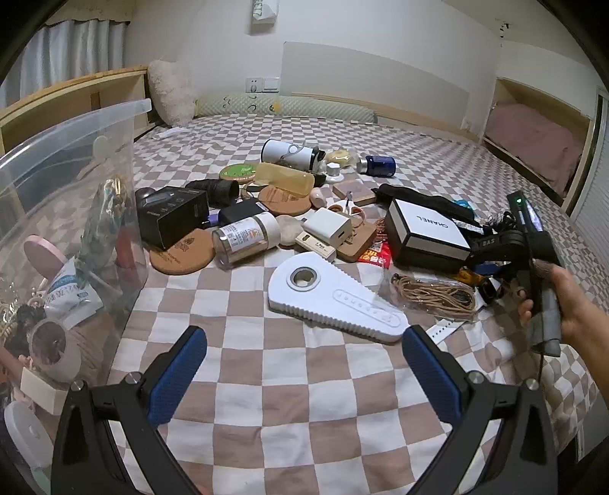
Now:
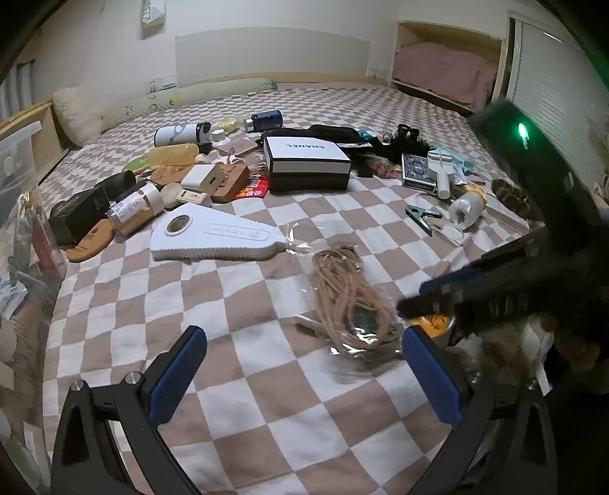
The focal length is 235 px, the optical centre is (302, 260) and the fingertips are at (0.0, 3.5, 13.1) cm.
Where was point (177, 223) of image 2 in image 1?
[301, 275]
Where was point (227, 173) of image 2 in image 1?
[354, 229]
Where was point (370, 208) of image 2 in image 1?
[477, 303]
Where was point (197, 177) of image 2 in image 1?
[326, 226]
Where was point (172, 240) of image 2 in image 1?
[297, 296]
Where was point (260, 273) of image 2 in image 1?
[389, 361]
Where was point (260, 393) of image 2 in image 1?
[371, 470]
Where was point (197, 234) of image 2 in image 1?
[325, 298]
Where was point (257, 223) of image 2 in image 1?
[389, 304]
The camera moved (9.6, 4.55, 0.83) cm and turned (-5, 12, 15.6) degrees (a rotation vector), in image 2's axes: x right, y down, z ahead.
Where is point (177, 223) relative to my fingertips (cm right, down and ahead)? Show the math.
In image 1: (301, 275)
Lens distortion: too large to triangulate
Depth ≈ 24.9 cm
Right of the camera ≈ -14.8 cm
Down from the camera ≈ -4.5 cm
Offset = (right, down, depth) - fingertips = (-14.8, -4.5, 24.9) - (0.0, 3.5, 13.1) = (-14.8, -8.0, 11.8) cm
Would closing now pinch that exact spot? no
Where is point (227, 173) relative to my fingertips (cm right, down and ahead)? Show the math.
In image 1: (354, 229)
Lens distortion: too large to triangulate
Depth ≈ 31.2 cm
Right of the camera ≈ -10.8 cm
Down from the camera ≈ -12.7 cm
Offset = (right, down, depth) - fingertips = (-10.8, -12.7, 31.2) - (0.0, 3.5, 13.1) = (-10.8, -16.2, 18.1) cm
Would closing now pinch that exact spot? no
